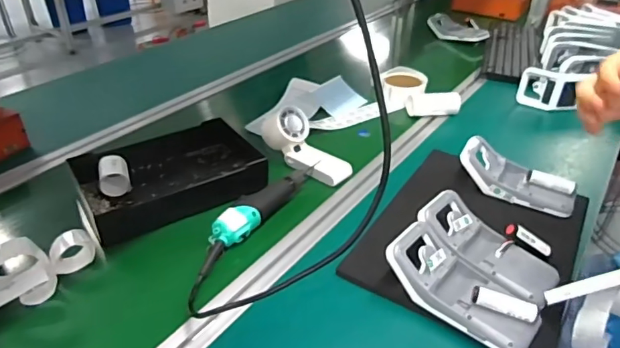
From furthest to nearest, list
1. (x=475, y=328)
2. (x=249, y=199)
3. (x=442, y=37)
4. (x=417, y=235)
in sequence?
(x=442, y=37) > (x=249, y=199) > (x=417, y=235) > (x=475, y=328)

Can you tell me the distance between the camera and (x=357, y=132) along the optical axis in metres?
0.889

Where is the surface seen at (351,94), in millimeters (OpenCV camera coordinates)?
(86, -167, 1002)

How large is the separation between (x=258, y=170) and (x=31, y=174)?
37.7 centimetres

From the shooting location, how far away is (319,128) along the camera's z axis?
3.003ft

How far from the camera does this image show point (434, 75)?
2128mm

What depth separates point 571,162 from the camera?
2.797 ft

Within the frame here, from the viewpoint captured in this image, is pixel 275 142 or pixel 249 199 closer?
pixel 249 199

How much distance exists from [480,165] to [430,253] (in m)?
0.222

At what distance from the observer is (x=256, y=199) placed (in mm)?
661

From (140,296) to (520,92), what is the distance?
83.6cm

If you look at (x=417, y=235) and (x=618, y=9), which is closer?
(x=417, y=235)

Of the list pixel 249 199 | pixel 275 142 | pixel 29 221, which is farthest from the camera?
pixel 29 221

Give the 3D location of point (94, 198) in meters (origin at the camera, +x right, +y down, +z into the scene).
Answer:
(-0.313, 0.035, 0.696)

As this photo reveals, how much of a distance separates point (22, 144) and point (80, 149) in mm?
89

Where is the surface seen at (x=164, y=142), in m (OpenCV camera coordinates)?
(-0.239, -0.052, 0.787)

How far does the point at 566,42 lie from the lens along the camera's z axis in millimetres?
1130

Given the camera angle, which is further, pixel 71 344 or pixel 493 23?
pixel 493 23

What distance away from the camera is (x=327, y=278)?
0.581 metres

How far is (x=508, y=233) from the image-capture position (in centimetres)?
58.6

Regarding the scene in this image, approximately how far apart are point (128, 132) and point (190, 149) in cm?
17.6

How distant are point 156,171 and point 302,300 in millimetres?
340

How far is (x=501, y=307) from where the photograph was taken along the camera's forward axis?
0.501 meters
